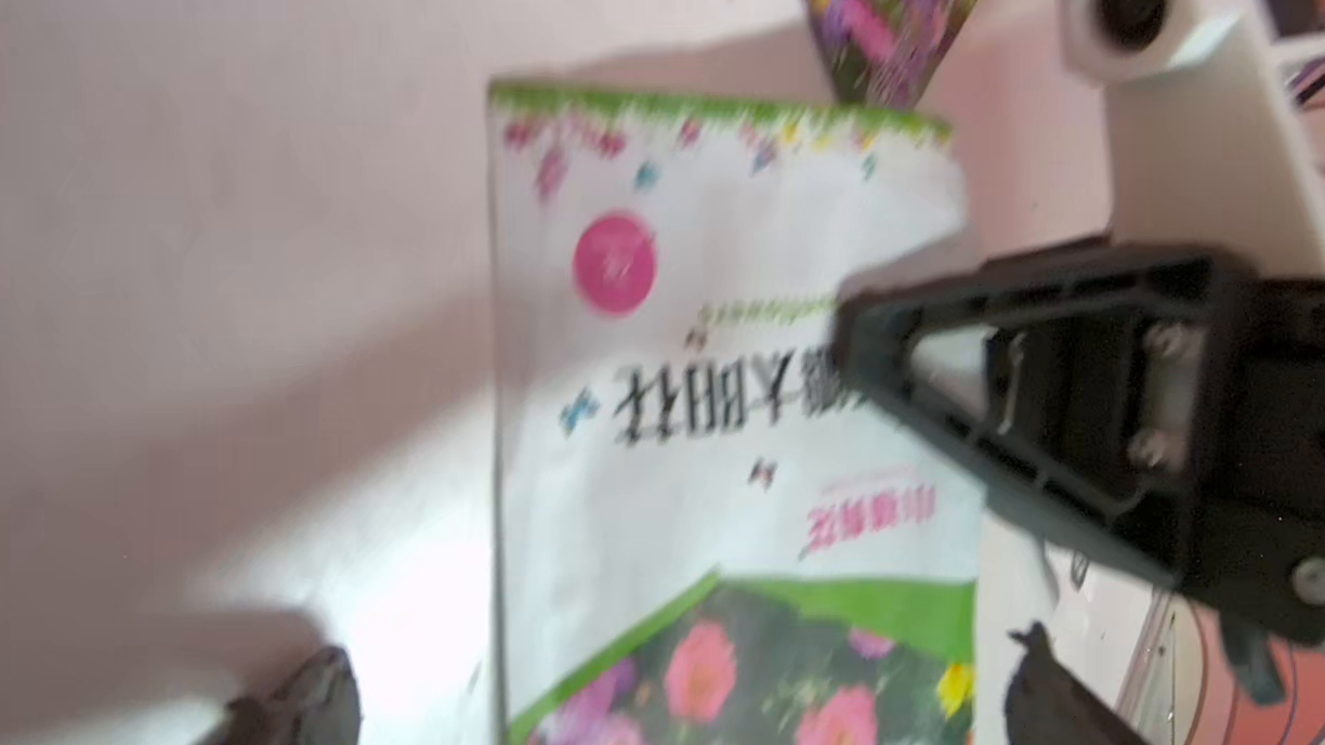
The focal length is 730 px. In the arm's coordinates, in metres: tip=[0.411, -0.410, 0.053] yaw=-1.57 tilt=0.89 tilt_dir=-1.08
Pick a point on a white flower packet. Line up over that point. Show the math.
White flower packet: at (674, 496)
Spot straight below the gripper: (528, 603)
Offset right in the picture ~ 0.027 m
Offset up in the picture ~ 0.011 m
Picture right, in the arm's axes = (cos(yaw), sin(yaw)) = (cos(-1.57), sin(-1.57)) = (0.001, -1.000)
Picture up, in the arm's axes = (-sin(yaw), cos(yaw)) = (1.000, 0.001)
Move = offset right * picture right + offset up * picture up = 0.027 * (0.001, -1.000) + 0.011 * (1.000, 0.001) = (0.011, -0.027) m
Target = tip + move = (0.411, -0.410) + (0.011, -0.027) = (0.422, -0.437) m
Distance to move = sqrt(0.011**2 + (-0.027)**2) = 0.029 m
Lined up to begin with (within 0.02 m)? 0.029 >= 0.02, so no
